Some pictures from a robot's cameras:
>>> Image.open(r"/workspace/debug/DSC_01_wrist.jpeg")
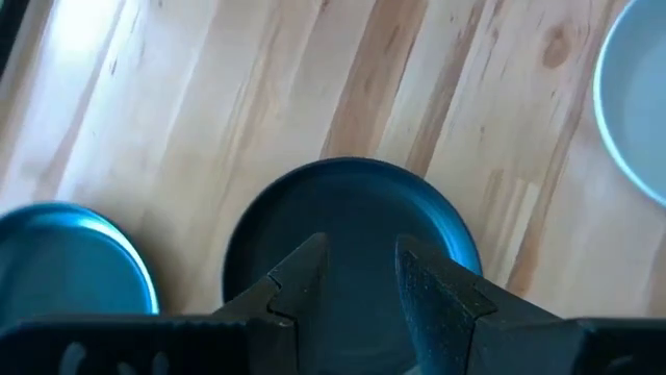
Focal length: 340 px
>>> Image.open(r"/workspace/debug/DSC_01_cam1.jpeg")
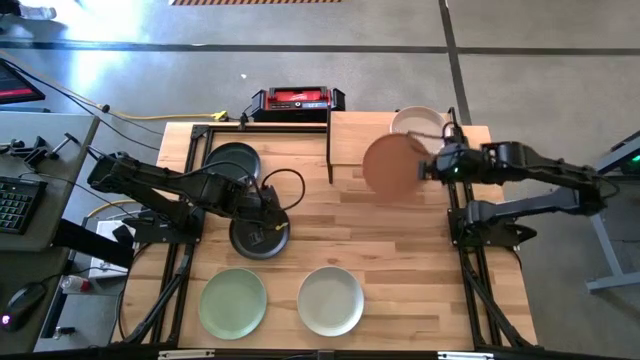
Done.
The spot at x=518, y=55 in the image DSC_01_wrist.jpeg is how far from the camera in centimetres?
27.3
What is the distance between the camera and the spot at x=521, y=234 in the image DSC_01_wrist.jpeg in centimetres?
26.7
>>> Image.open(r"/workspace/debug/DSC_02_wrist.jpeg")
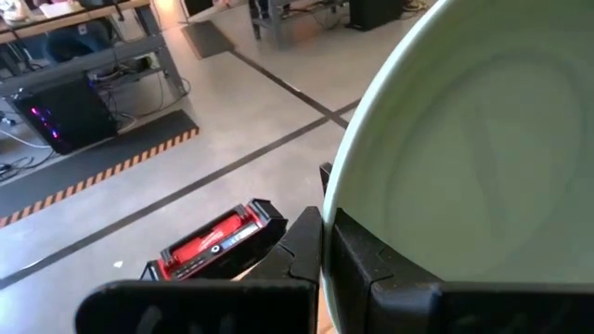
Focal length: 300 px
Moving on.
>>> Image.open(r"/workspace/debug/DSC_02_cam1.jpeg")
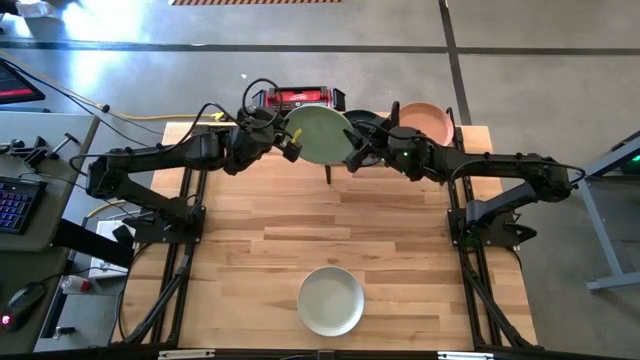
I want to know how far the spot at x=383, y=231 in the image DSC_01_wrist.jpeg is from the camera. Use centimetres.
27.3
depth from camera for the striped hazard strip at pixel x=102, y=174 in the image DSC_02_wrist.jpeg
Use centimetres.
217.3
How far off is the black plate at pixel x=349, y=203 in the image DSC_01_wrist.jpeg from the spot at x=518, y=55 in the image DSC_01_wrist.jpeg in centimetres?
18.4
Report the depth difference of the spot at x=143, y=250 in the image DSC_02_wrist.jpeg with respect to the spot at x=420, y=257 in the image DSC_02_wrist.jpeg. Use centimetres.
148.6
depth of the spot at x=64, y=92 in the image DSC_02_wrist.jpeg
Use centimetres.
223.2
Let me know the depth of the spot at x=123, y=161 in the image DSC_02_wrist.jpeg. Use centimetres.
225.3
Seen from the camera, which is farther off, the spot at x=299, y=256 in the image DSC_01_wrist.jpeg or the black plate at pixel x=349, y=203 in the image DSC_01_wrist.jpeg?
black plate at pixel x=349, y=203 in the image DSC_01_wrist.jpeg
